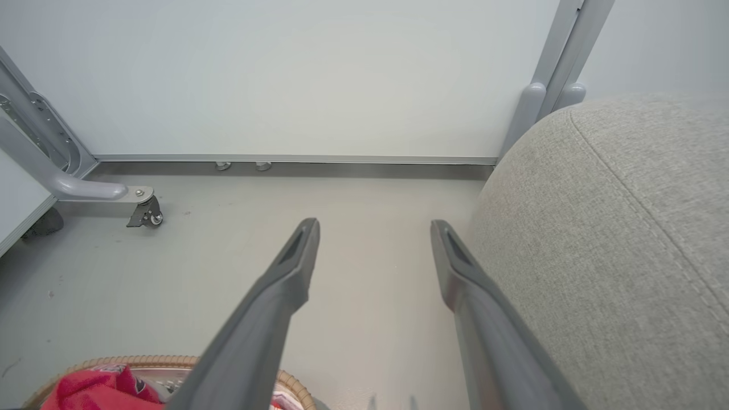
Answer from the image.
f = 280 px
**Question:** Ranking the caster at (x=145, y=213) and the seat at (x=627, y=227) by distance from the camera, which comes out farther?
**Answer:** The caster.

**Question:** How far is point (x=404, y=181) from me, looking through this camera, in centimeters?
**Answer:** 59.9cm.

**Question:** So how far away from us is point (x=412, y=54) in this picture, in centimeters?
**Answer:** 41.3cm.

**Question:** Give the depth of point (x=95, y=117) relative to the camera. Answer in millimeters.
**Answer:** 513mm.

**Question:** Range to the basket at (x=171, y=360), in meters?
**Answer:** 0.253m.

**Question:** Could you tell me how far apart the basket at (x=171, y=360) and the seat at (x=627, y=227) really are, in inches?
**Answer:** 14.4in.

